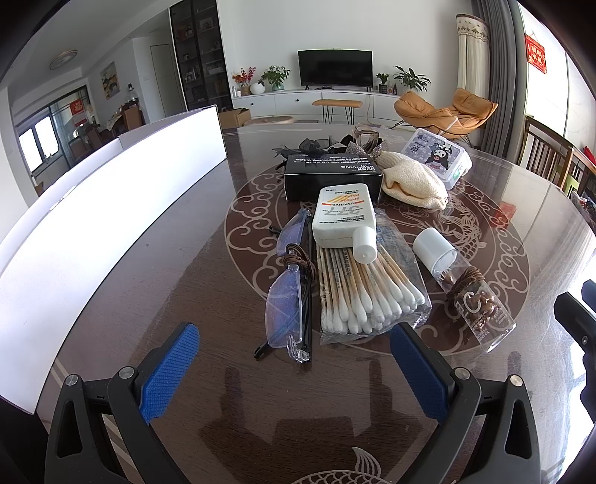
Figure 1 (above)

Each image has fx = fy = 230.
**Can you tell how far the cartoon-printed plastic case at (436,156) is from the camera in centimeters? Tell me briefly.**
Depth: 23.9 centimetres.

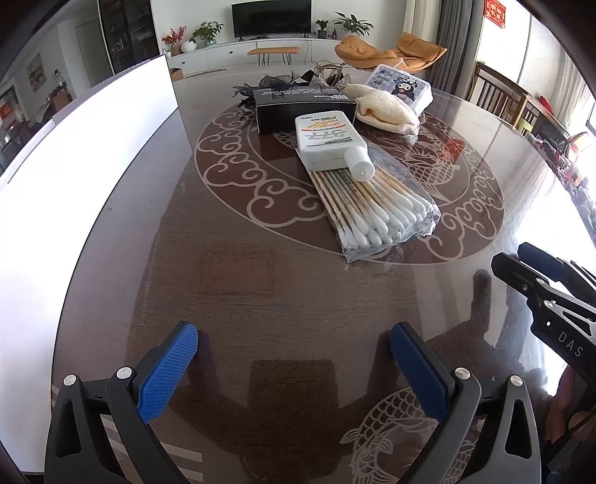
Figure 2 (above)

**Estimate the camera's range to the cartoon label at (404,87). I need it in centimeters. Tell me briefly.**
21.9 centimetres, roughly.

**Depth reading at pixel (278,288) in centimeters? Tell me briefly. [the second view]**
I'd say 12.7 centimetres.

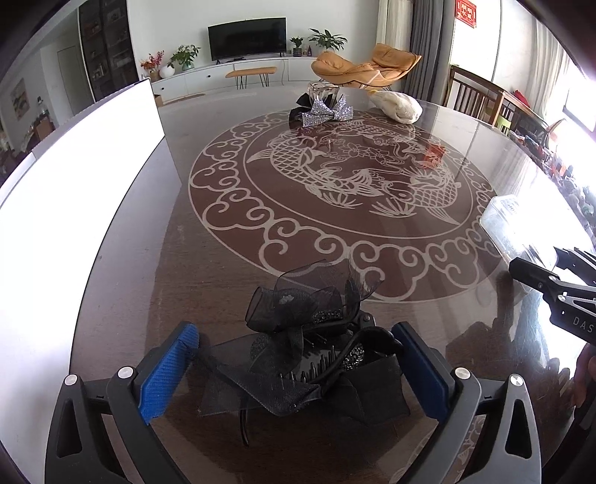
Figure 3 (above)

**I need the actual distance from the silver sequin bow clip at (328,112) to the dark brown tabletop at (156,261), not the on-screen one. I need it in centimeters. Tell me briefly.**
Roughly 26.2 centimetres in a straight line.

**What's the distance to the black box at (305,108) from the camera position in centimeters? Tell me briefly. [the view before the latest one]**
Looks like 18.9 centimetres.

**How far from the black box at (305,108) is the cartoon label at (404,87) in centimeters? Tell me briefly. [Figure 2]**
Around 16.6 centimetres.

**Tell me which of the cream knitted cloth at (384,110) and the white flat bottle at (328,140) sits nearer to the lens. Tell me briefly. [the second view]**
It's the white flat bottle.

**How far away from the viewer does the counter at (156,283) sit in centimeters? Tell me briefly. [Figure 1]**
It's about 18.1 centimetres away.

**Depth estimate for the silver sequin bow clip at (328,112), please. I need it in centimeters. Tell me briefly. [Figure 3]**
Its depth is about 25.1 centimetres.

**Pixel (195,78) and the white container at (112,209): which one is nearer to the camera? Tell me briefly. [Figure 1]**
Going with the white container at (112,209).

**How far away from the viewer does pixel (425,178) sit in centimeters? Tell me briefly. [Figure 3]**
20.1 centimetres.

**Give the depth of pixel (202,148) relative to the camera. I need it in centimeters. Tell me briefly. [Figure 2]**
About 20.1 centimetres.

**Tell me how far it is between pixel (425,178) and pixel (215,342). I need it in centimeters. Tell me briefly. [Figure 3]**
Best guess: 24.0 centimetres.

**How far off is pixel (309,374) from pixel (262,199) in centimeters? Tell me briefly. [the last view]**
I'd say 13.5 centimetres.

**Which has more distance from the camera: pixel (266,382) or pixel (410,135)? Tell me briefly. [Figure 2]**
Pixel (410,135) is further away.

